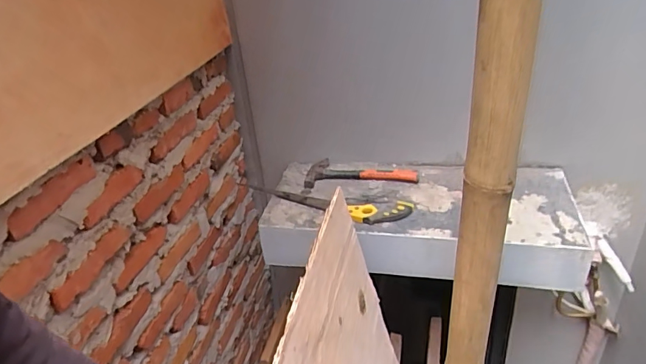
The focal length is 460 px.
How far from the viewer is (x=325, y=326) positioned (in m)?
0.688

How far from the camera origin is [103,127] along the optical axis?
773mm

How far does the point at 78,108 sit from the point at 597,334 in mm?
1602

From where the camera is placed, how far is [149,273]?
3.190 ft

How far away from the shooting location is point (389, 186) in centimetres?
124.6

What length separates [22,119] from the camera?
0.626 meters

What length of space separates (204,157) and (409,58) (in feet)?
1.922

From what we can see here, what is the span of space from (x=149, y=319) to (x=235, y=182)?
1.634 ft

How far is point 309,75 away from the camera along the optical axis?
1205mm

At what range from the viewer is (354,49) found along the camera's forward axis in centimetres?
95.2

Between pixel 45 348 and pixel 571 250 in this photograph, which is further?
pixel 571 250

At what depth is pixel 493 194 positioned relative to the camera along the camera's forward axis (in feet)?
2.090

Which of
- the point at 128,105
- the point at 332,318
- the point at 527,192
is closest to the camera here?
the point at 332,318

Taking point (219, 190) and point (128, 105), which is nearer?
point (128, 105)

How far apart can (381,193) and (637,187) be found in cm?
70.0

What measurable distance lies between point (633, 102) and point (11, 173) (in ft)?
4.242

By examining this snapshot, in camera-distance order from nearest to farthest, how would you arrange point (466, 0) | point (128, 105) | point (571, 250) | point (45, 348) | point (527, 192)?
point (45, 348)
point (466, 0)
point (128, 105)
point (571, 250)
point (527, 192)

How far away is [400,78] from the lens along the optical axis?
1.020m

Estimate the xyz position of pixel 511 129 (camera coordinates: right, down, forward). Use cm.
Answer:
(24.2, -6.7, 58.6)

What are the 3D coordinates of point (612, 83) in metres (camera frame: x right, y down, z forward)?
(0.681, -0.231, 1.071)

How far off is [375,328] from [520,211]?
1.542ft

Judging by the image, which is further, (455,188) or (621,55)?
(455,188)

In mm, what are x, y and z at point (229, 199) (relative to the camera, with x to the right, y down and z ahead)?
(-273, 51, 1333)
